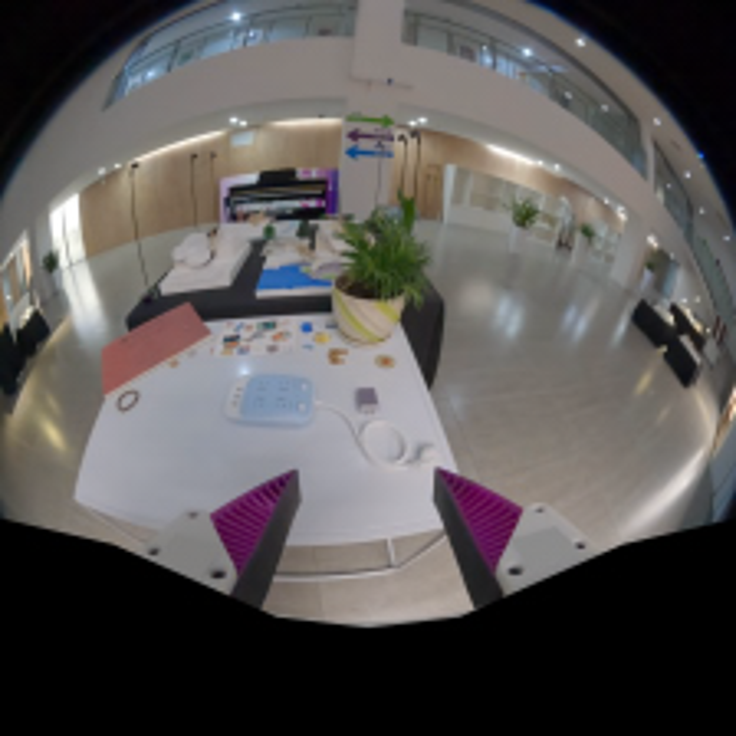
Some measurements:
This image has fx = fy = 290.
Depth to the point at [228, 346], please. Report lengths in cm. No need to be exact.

69

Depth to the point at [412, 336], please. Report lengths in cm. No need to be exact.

108

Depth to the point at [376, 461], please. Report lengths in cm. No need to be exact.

48

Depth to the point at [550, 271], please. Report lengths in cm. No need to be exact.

410

